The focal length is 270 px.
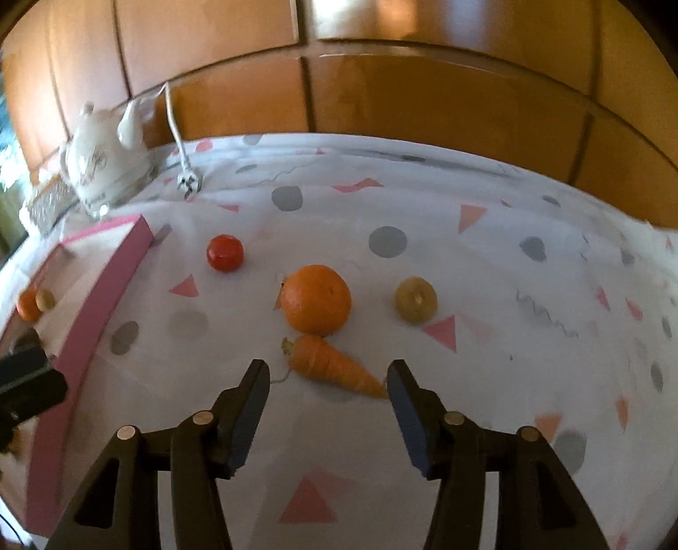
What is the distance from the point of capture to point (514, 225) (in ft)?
0.660

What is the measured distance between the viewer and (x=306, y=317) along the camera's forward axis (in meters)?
0.142

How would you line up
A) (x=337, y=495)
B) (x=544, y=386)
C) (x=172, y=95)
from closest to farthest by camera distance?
(x=337, y=495) → (x=544, y=386) → (x=172, y=95)

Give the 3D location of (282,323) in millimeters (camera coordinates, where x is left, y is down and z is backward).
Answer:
(34, 29, -163)

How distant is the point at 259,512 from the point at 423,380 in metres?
0.109

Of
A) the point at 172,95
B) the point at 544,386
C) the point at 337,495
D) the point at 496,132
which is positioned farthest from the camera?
the point at 172,95

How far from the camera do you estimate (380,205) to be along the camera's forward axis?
222 mm

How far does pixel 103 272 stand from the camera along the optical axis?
15.5 centimetres

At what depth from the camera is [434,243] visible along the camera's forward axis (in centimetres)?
20.8

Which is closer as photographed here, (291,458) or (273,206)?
(291,458)

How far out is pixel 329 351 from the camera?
5.25 inches

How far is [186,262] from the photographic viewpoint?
0.654ft

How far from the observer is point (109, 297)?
6.31 inches

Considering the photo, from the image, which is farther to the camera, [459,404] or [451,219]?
[451,219]

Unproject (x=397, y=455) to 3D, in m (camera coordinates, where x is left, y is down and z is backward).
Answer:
(-0.029, 0.086, -0.108)

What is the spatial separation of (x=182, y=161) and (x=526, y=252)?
0.381 m

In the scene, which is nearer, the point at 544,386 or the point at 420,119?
the point at 544,386

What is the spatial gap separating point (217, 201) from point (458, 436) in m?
0.269

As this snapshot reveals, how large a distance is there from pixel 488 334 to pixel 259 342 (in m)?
0.143

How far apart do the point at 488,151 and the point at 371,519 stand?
15.38 inches

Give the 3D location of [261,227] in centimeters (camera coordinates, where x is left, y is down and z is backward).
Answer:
(6.6, -4.1, -22.7)

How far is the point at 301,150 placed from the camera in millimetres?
339

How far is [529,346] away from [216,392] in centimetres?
19.5
